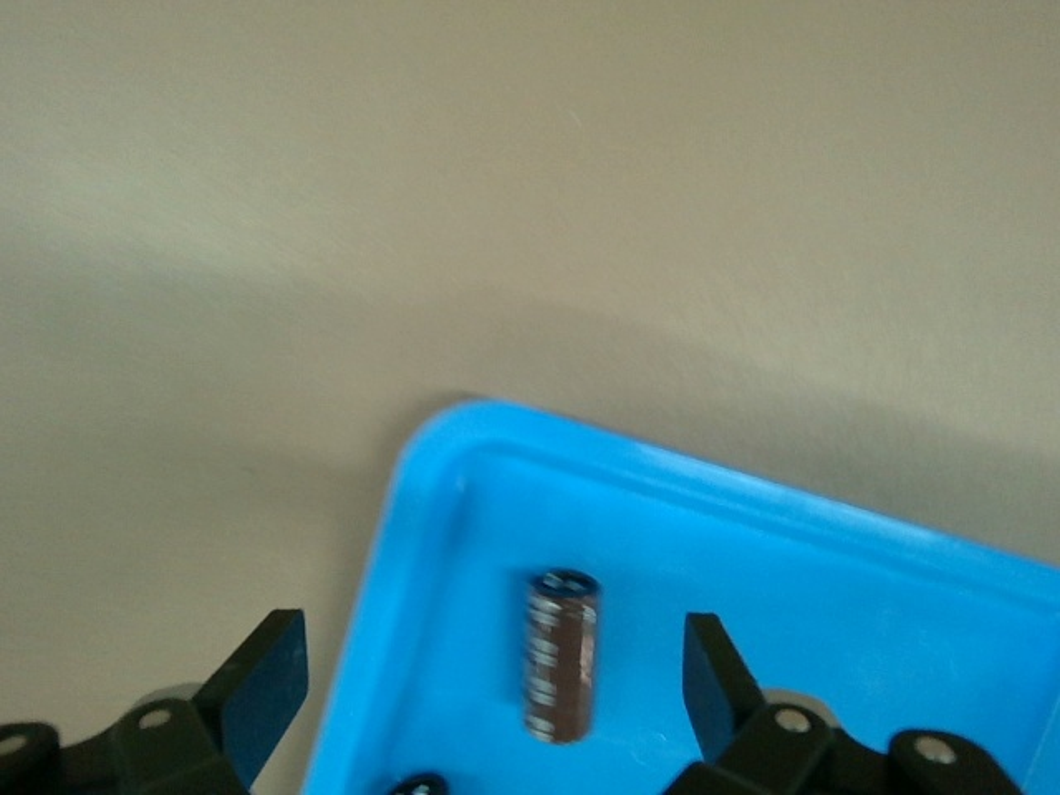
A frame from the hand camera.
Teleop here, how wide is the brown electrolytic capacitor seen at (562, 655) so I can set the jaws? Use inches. 1.1 inches
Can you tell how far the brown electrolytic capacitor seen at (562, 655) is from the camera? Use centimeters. 25.0 centimeters
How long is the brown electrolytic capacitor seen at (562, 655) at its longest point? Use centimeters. 6.8 centimeters
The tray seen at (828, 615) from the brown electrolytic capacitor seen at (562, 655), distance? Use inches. 4.7 inches
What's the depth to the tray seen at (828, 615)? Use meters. 0.278 meters
